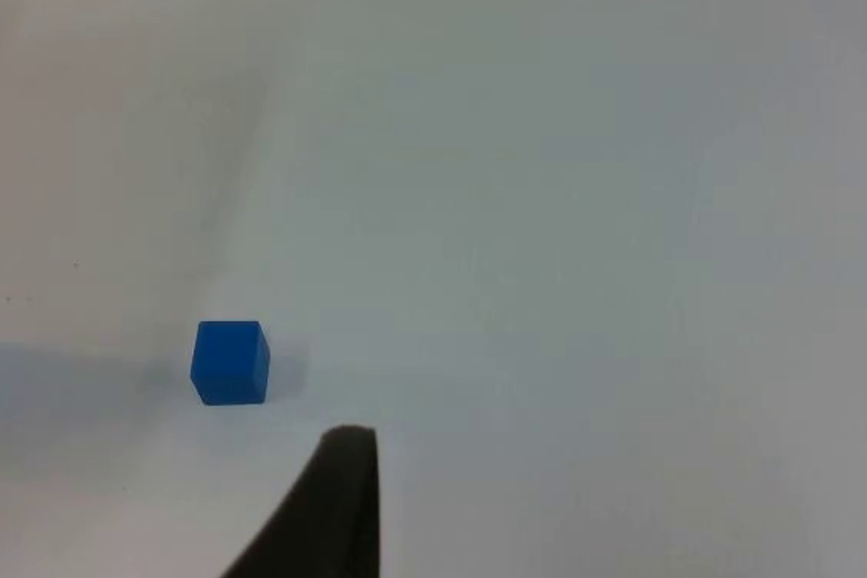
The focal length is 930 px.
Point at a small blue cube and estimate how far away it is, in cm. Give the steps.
Position in the image: (231, 362)
Opposite edges: (230, 322), (230, 405)
Span in the image = 405 - 322 = 83 px
True span ~ 3.5 cm
Depth = focal length * true span / span in the image = 930 * 3.5 / 83 = 39.2 cm
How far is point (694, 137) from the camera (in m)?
0.494
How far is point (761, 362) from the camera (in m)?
0.407
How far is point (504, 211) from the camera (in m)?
0.465
